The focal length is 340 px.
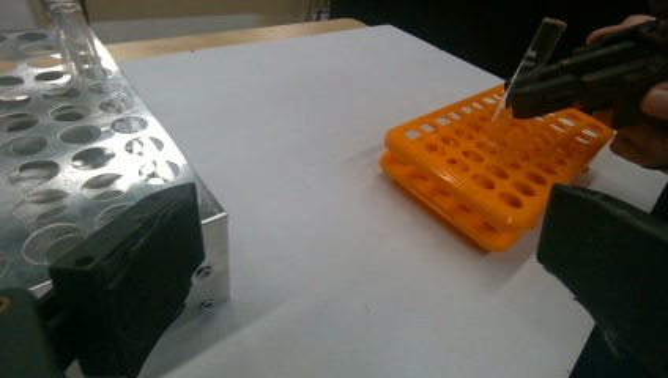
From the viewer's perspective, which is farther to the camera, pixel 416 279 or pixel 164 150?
pixel 416 279

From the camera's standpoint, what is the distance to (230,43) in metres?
0.531

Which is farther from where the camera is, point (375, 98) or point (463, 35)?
point (463, 35)

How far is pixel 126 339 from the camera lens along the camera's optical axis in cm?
6.1

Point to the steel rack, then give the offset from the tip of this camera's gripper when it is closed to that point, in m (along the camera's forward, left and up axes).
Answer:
(71, 148), offset (0.059, 0.141, 0.022)

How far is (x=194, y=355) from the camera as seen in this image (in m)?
0.178

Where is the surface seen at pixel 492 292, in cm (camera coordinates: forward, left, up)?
(23.9, -11.1, -7.2)

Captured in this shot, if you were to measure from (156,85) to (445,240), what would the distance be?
1.086 feet

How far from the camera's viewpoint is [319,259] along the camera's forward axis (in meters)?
0.236

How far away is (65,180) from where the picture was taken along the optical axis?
155 mm

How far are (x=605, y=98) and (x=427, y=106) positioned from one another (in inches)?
8.69

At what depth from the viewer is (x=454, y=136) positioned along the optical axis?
0.293 meters

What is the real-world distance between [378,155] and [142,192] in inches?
8.94

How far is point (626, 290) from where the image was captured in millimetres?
67

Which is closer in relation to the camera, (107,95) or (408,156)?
(107,95)

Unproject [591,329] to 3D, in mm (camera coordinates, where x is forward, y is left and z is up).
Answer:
(229, -174, -95)

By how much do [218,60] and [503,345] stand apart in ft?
1.403

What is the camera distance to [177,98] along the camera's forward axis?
1.160ft
